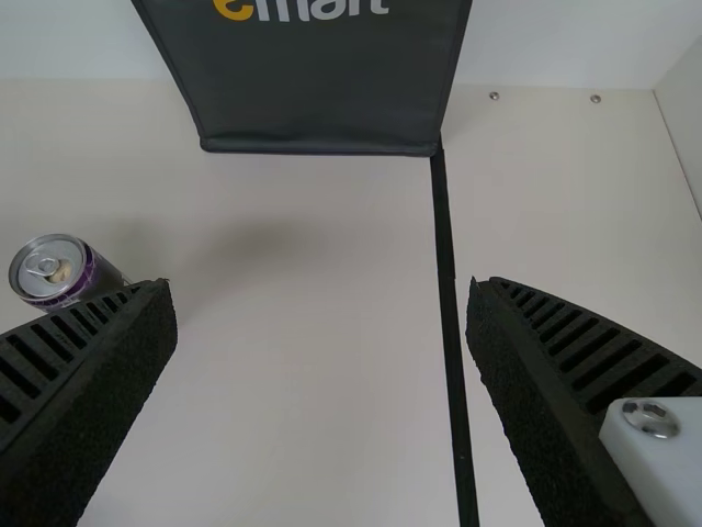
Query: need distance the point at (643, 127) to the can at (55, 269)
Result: About 68.0 centimeters
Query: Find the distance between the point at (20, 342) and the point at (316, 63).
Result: About 41.3 centimeters
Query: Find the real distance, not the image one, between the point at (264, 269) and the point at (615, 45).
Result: About 51.8 centimeters
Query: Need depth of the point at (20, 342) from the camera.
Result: About 8.2 centimeters
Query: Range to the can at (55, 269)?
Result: About 30.8 centimeters
